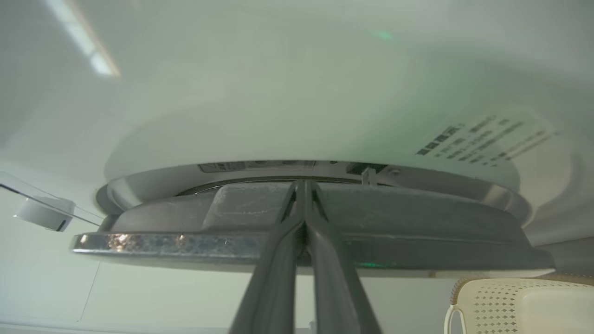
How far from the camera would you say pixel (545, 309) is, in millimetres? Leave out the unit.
358
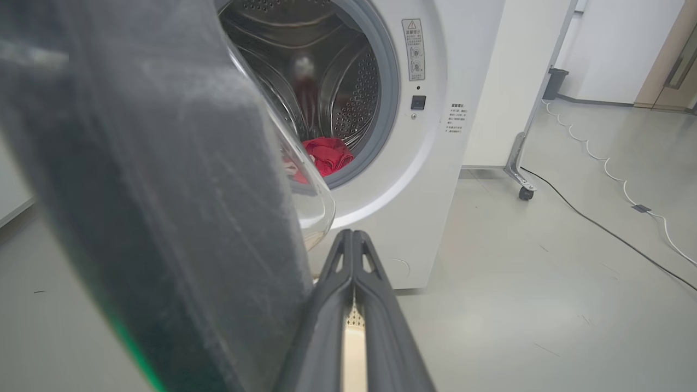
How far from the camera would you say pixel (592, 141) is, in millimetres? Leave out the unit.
1802
